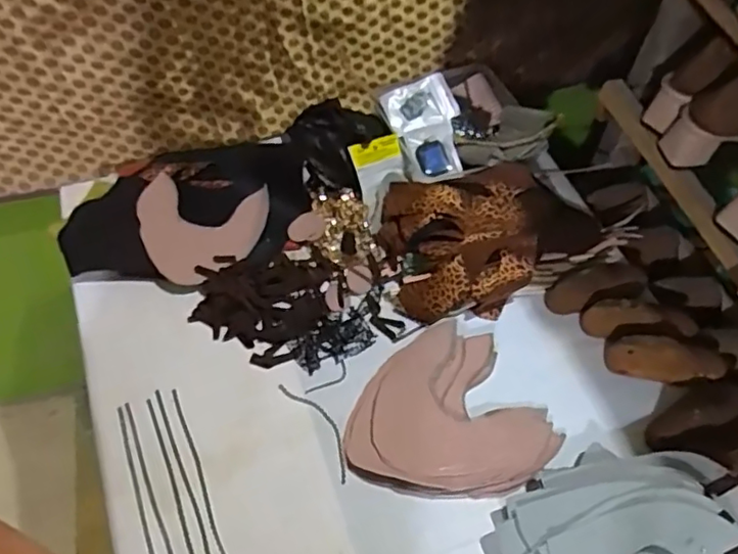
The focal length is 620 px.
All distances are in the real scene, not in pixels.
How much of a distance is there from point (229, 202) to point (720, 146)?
0.625m

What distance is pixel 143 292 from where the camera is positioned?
0.767 m

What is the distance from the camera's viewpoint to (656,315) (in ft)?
2.442

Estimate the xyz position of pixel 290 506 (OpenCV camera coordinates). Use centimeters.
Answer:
(-8.2, 23.9, 64.6)

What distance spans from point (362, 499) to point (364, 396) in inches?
4.43

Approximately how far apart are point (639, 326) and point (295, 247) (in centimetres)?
43.7

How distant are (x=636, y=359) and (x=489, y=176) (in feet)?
0.947

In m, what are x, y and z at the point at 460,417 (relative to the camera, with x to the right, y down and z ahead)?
(0.102, 0.157, 0.692)

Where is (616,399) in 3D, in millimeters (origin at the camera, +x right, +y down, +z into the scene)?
(291, 143, 727)

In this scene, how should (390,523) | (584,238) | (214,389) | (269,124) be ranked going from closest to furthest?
1. (390,523)
2. (214,389)
3. (584,238)
4. (269,124)

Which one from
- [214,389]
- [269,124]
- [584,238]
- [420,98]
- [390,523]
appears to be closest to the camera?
[390,523]

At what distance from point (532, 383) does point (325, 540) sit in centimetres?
29.3

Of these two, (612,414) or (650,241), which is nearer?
(612,414)

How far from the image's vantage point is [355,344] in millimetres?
748

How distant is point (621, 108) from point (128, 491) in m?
0.787

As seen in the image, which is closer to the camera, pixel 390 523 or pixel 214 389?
pixel 390 523

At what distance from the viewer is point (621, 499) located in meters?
0.597

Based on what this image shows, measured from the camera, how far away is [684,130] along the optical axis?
745mm

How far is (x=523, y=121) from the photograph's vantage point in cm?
85.7

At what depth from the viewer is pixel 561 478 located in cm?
62.6

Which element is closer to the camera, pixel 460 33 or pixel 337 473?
pixel 337 473

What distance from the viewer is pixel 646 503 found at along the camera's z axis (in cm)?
58.7

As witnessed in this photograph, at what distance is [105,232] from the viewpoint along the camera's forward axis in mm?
794
